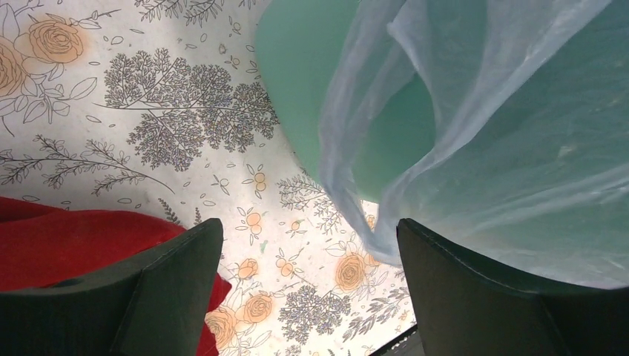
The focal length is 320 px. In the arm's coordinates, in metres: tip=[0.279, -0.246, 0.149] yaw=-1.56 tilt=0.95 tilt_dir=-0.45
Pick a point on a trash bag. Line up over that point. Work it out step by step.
Trash bag: pixel (529, 93)
Going straight down, the gripper lands at: (224, 195)
Error right in the image: about 0.036 m
Error up in the image: about 0.051 m
Image right, in the arm's axes = (cos(yaw), sin(yaw)) = (cos(-1.56), sin(-1.56)) = (0.011, -1.000)
Image up, in the arm's axes = (-sin(yaw), cos(yaw)) = (1.000, 0.011)
Move = error right * image right + error up * image up = 0.036 * (0.011, -1.000) + 0.051 * (1.000, 0.011) = (0.051, -0.035) m
New position = tip + move = (0.279, -0.246) + (0.051, -0.035) = (0.330, -0.281) m
Distance to move = sqrt(0.051^2 + (-0.035)^2) = 0.062 m
Lined up to begin with (within 0.02 m)? 0.062 >= 0.02, so no
